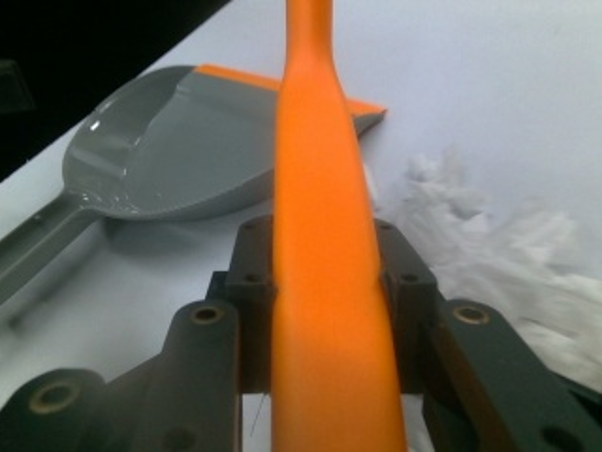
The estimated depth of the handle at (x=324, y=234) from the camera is 7.7 cm.
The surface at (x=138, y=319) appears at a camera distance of 19.3 cm.
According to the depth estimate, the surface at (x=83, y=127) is 26.2 cm from the camera.
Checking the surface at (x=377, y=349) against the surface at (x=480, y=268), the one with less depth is the surface at (x=377, y=349).
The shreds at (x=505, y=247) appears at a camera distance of 16.3 cm.
